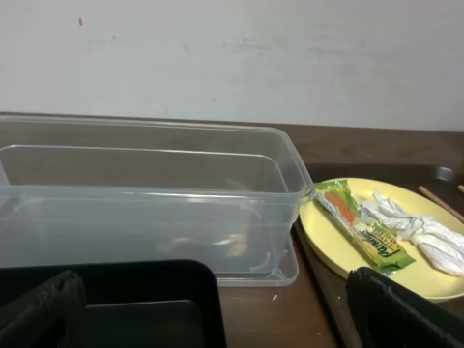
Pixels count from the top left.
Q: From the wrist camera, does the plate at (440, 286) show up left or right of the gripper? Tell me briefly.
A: The answer is right.
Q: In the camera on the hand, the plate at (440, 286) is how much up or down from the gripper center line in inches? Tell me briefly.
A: About 6.0in down.
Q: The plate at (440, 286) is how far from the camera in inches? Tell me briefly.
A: I'd estimate 11.6in.
